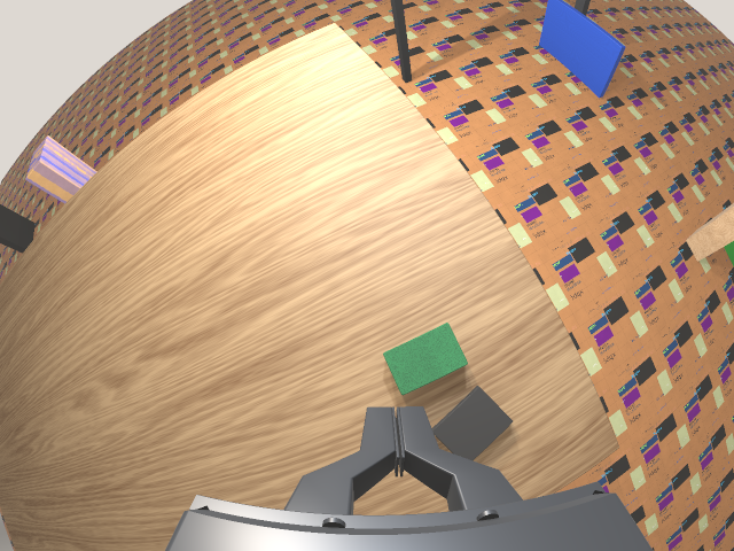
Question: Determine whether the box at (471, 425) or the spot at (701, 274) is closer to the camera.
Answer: the box at (471, 425)

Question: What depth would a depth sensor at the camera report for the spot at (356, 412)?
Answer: 16.7 inches

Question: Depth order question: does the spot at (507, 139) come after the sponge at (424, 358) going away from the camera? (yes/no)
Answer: yes

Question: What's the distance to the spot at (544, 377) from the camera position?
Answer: 15.4 inches

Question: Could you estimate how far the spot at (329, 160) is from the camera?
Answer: 21.7 inches

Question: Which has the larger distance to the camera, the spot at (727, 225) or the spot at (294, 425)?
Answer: the spot at (727, 225)

